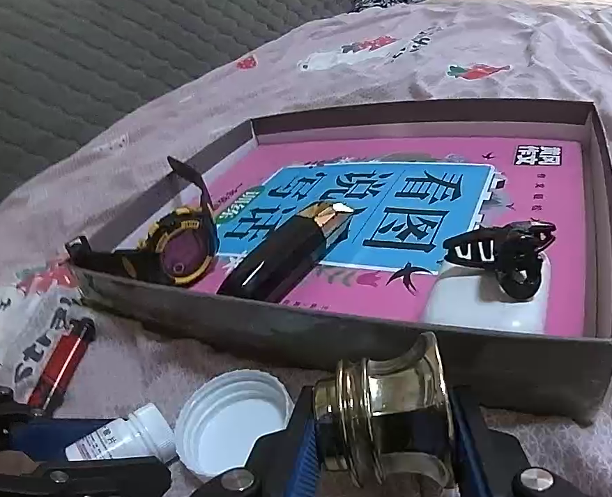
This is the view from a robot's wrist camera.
> Which is at a greater distance from the camera, the surface at (370, 461) or the surface at (78, 338)?
surface at (78, 338)
> Which is closer to the camera if you compare the surface at (521, 322) and the surface at (608, 340)?
surface at (608, 340)
> How far into the scene is the surface at (49, 446), counting from the camera? Answer in millimeters. No need to be exact. Just the number.
141
> which of the surface at (88, 90) and the surface at (333, 291) does the camera see from farther away
surface at (88, 90)
> If I drew a straight line from the surface at (521, 322) to the surface at (608, 340), how long would it be? Answer in millimeters. No need to be exact. Just the number.
32
> distance the surface at (49, 446) and the surface at (333, 291)
Answer in millimeters. No need to be exact. Just the number.
147
> Kindly provide the distance between the surface at (88, 90) and the surface at (370, 461). Answer in millimeters. No need to be exact. Just the number.
835
